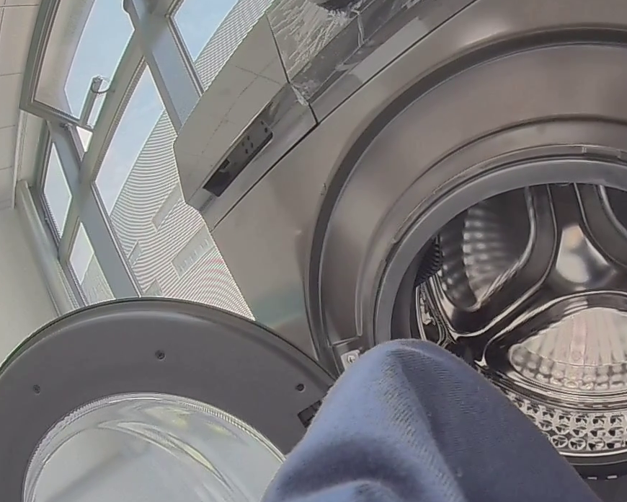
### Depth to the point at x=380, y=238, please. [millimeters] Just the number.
299

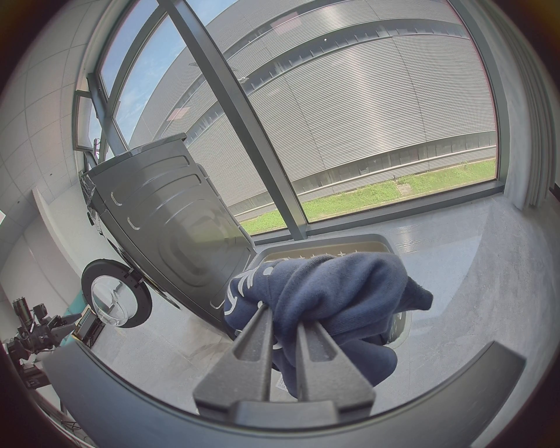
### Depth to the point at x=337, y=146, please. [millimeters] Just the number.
710

